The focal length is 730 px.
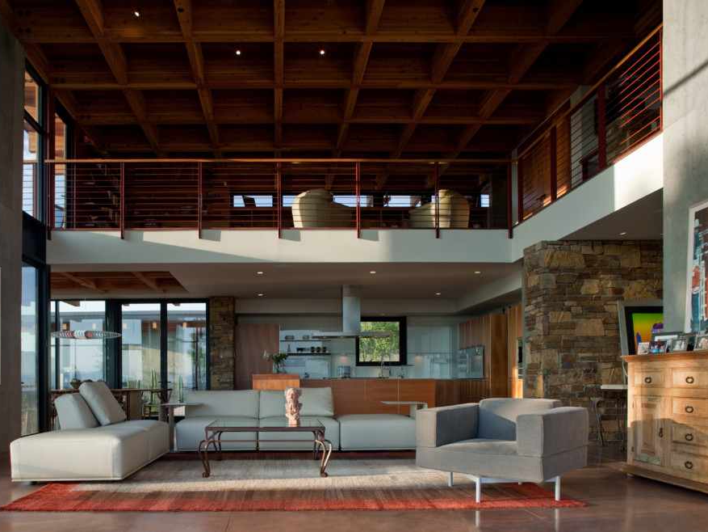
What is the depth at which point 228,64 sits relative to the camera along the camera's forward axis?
9.56 m

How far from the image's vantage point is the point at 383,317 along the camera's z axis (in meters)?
15.9

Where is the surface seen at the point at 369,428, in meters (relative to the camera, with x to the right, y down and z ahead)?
(0.16, 1.64, 7.40)

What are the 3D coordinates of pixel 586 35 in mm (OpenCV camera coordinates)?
(2705, -2683, 8536)

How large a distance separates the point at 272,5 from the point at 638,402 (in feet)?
18.7

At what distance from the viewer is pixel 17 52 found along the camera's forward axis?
8.46 m

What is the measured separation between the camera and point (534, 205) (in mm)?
11580

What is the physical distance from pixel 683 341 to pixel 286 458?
3682mm

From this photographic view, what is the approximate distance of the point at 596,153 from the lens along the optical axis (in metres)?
8.68

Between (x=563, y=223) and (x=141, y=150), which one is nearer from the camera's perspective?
(x=563, y=223)

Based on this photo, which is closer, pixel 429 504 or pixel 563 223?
pixel 429 504

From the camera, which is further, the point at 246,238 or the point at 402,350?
the point at 402,350

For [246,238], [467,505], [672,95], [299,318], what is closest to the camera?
[467,505]

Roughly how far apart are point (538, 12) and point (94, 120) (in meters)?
6.79

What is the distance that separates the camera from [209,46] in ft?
30.6

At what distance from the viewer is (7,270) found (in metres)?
7.91

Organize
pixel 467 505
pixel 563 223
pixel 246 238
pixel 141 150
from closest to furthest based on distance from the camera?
pixel 467 505, pixel 563 223, pixel 246 238, pixel 141 150

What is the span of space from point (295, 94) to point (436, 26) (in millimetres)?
3146

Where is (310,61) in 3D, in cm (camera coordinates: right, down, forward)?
(-58, -270, 961)

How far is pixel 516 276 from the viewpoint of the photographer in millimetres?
10968

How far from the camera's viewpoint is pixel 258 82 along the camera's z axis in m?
9.71

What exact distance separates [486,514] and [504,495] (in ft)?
2.19

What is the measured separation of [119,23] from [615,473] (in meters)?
6.91
